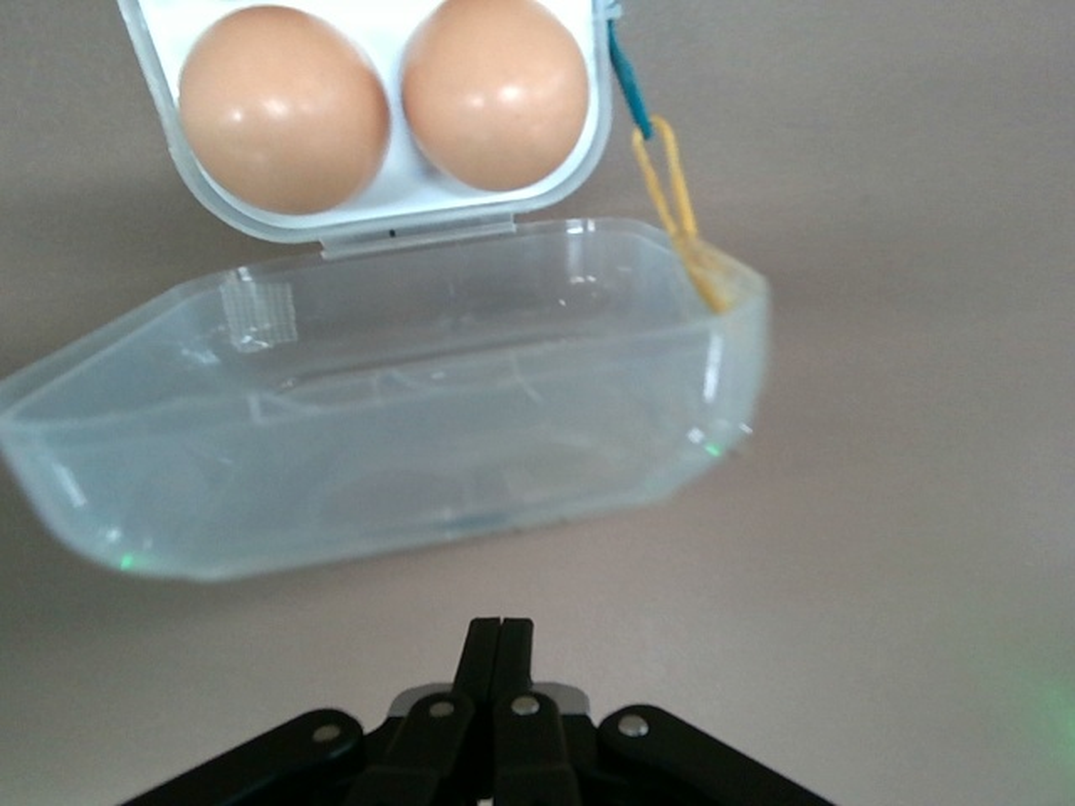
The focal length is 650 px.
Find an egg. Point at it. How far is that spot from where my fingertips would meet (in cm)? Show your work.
Where the fingertips would meet: pixel (501, 656), depth ≈ 16.4 cm
Egg: pixel (281, 99), depth ≈ 13.0 cm
Forward = object depth - fingertip depth = 13.0 - 16.4 = -3.4 cm
Right of the fingertips ≈ -4.2 cm
Down from the fingertips ≈ -12.5 cm
Straight-line distance = √(forward² + right² + down²) = √((-3.4)² + (-4.2)² + (-12.5)²) = 13.6 cm
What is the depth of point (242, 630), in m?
0.257
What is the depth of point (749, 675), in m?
0.317
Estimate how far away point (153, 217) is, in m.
0.185
